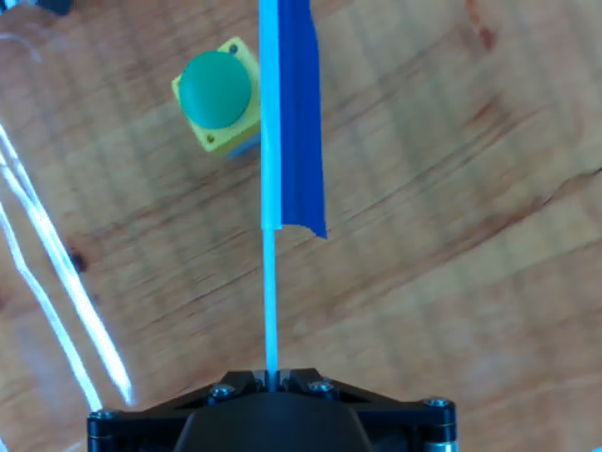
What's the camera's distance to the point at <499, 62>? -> Somewhere near 49 centimetres.
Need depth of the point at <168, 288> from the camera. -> That's 56 centimetres.
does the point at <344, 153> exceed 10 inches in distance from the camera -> yes
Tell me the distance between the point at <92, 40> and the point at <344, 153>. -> Estimated: 28 centimetres.
